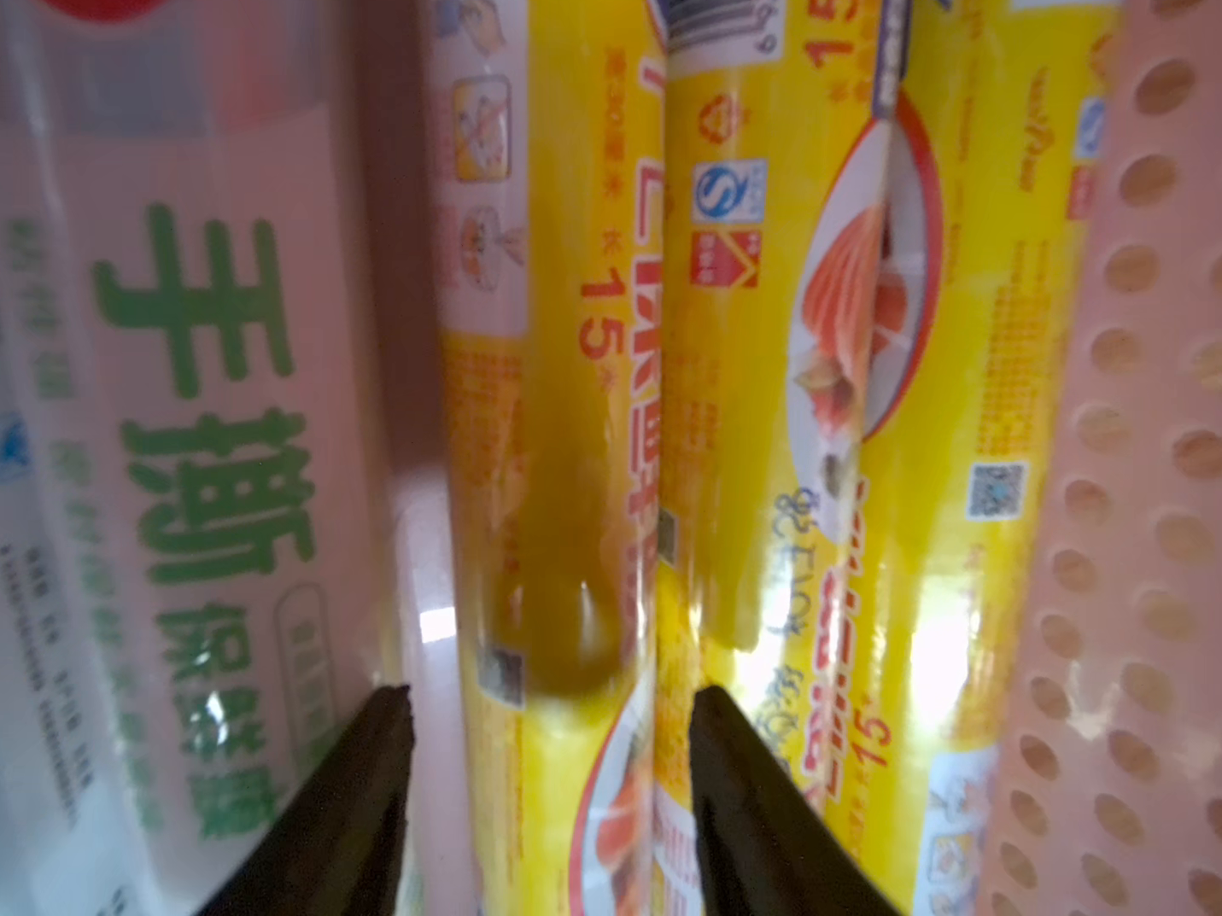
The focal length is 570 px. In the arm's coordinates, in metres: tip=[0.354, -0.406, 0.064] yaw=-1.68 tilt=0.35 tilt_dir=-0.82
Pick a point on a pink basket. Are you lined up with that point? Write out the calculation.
Pink basket: pixel (1176, 425)
Where the gripper would land: (535, 717)
Gap right in the picture ≈ 0.124 m
Gap up in the picture ≈ 0.041 m
Picture right, in the arm's axes = (cos(yaw), sin(yaw)) = (cos(-1.68), sin(-1.68)) = (-0.109, -0.994)
Picture up, in the arm's axes = (-sin(yaw), cos(yaw)) = (0.994, -0.109)
Move = gap right * picture right + gap up * picture up = 0.124 * (-0.109, -0.994) + 0.041 * (0.994, -0.109) = (0.027, -0.128) m
Goal = tip + move = (0.354, -0.406) + (0.027, -0.128) = (0.381, -0.534) m
Length of the move = sqrt(0.027^2 + (-0.128)^2) = 0.131 m
Lined up (within 0.02 m)? 0.131 >= 0.02, so no
